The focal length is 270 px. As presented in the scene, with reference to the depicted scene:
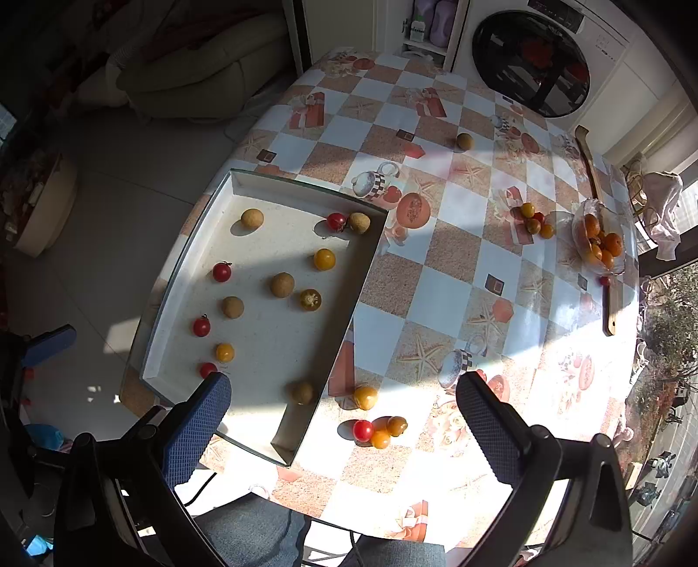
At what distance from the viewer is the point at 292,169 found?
332 millimetres

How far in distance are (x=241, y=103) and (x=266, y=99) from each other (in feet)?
1.05

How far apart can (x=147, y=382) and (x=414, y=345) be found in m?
0.32

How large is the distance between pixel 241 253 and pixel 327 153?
18.1cm

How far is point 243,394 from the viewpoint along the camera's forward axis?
0.895 ft

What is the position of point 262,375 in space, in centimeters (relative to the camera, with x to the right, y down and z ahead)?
(-8.7, 8.5, 27.6)

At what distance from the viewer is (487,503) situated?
9.09 inches

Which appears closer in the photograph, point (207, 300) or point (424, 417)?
point (424, 417)

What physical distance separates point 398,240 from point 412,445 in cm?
23.6

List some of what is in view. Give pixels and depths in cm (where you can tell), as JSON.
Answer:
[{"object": "lone brown fruit", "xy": [465, 141], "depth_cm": 31.3}, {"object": "yellow tomato", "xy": [365, 397], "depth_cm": 25.4}, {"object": "white tray", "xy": [301, 427]}, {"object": "wooden stick", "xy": [596, 183]}]

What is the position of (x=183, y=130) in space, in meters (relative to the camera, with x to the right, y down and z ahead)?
(-0.878, -0.930, 1.082)

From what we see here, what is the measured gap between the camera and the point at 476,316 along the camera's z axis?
283 millimetres

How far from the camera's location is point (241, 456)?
0.849ft

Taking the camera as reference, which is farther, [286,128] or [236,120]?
[236,120]

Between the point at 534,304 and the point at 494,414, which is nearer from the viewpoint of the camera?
the point at 494,414

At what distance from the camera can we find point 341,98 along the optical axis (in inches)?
14.16

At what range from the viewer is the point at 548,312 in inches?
10.94

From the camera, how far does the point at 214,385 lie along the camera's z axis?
0.10m
